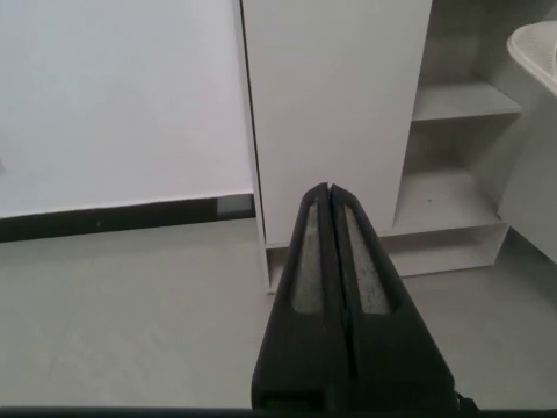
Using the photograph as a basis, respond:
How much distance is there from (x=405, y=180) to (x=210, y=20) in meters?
0.41

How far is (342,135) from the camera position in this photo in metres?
0.46

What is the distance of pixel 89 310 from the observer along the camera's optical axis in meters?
0.63

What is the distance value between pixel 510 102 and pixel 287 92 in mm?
350

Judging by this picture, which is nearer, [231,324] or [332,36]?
[332,36]

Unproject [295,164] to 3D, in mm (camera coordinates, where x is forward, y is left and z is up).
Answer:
(481, -21, 57)

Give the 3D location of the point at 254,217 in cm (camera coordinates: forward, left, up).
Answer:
(77.7, 4.9, -1.8)

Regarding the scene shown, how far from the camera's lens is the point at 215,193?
29.19 inches

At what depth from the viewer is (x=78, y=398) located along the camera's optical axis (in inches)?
20.69

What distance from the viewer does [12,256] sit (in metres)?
0.73

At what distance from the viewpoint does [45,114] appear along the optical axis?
0.63m

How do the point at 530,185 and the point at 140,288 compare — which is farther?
the point at 140,288

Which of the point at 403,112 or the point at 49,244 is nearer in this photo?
the point at 403,112

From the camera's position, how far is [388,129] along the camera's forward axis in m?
0.47

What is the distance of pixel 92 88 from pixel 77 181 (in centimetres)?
18.0

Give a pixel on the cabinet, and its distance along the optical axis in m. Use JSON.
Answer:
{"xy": [333, 105], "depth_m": 0.439}

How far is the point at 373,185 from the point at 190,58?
0.34m

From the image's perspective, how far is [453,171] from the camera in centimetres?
68.3
